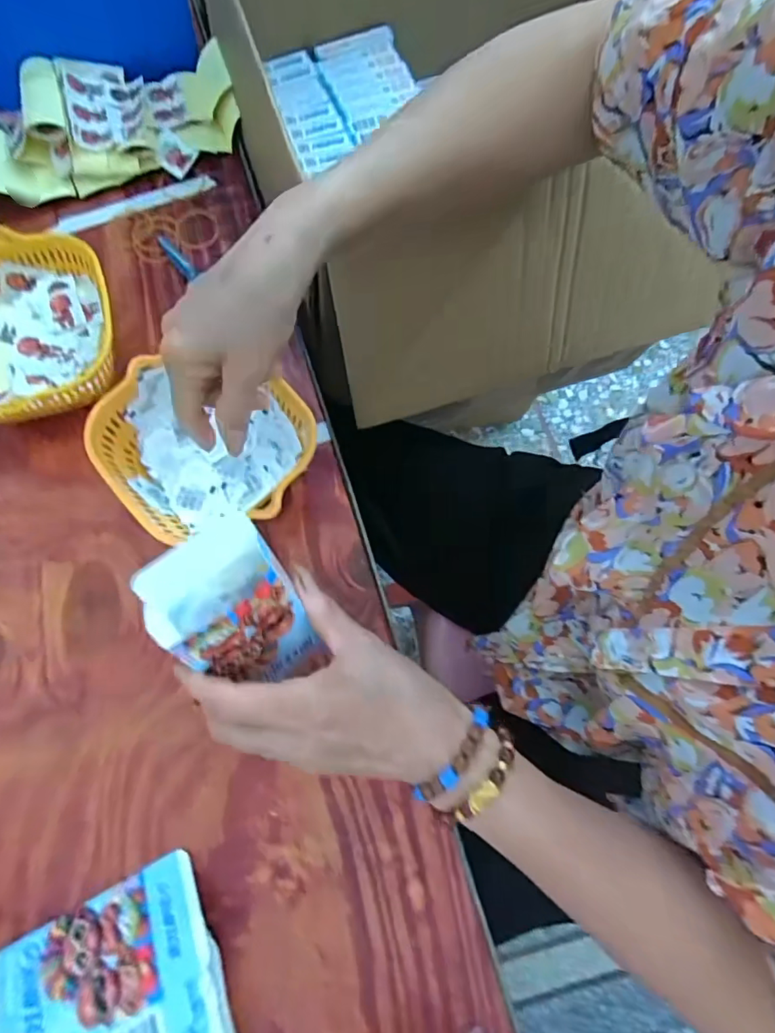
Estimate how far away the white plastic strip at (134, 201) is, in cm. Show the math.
Endpoints: (53, 231), (214, 179)
Physical size ≈ 16.3 cm
Size in the image = √((214 - 53)² + (231 - 179)²) = 169 px
Focal length ≈ 510 px
Distance from the camera = focal length · physical size / size in the image = 510 · 16.3 / 169 = 49.2 cm
